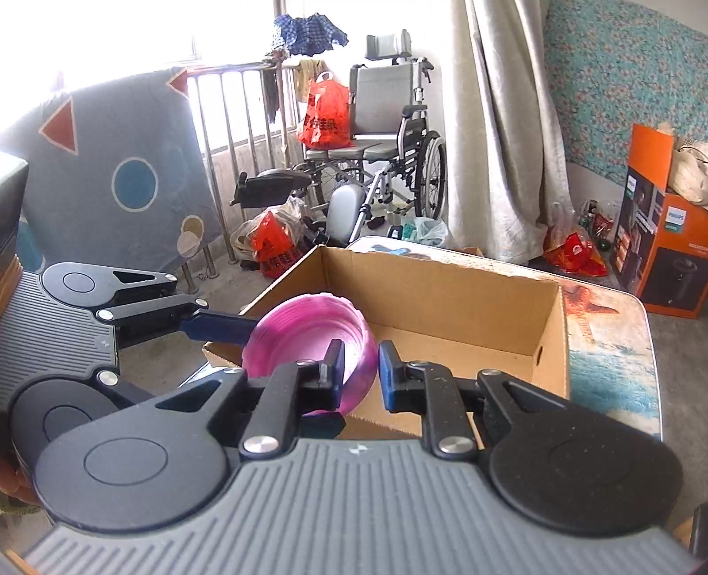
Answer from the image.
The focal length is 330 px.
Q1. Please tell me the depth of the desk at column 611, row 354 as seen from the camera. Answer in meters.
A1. 0.4m

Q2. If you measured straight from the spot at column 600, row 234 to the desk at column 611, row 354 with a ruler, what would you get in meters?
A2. 1.6m

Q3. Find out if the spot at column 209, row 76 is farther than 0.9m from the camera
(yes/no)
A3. Yes

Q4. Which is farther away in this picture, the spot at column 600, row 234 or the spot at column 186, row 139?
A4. The spot at column 600, row 234

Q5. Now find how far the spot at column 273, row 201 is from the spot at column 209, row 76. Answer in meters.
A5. 0.8m

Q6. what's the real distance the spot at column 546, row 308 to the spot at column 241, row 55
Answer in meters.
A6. 1.9m

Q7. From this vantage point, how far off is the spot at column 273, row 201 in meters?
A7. 1.2m

